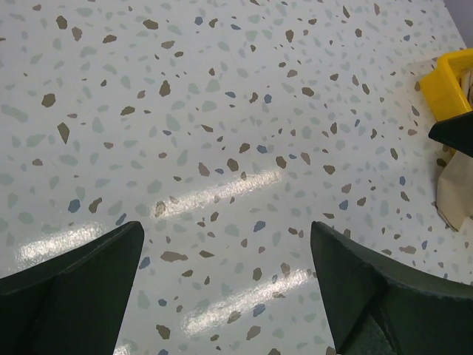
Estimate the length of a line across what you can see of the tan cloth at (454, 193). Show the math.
Real size ≈ 12.2 cm
Opposite edges: (454, 154), (454, 229)
Size in pixels = 229 − 154 = 75 px
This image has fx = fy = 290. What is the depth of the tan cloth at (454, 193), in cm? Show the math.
Depth = focal length × real size ÷ size in pixels = 290 × 12.2 ÷ 75 = 47.2 cm
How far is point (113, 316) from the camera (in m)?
0.113
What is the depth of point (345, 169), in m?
0.435
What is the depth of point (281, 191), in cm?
39.9
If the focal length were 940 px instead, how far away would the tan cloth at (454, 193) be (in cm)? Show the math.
Depth = focal length × real size ÷ size in pixels = 940 × 12.2 ÷ 75 = 152.9 cm
